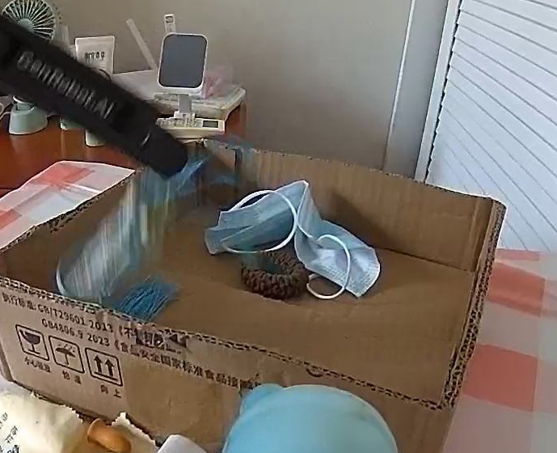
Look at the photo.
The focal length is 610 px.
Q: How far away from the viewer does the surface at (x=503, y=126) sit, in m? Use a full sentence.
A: In this image, the depth of the surface at (x=503, y=126) is roughly 0.754 metres.
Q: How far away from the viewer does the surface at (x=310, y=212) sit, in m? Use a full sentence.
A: In this image, the depth of the surface at (x=310, y=212) is roughly 0.446 metres.
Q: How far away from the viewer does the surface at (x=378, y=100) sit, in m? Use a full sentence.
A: In this image, the depth of the surface at (x=378, y=100) is roughly 1.092 metres.
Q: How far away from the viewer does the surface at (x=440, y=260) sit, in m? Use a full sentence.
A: In this image, the depth of the surface at (x=440, y=260) is roughly 0.458 metres.
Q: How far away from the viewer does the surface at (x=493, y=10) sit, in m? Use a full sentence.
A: In this image, the depth of the surface at (x=493, y=10) is roughly 0.795 metres.
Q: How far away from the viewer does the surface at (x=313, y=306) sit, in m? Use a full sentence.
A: In this image, the depth of the surface at (x=313, y=306) is roughly 0.390 metres.
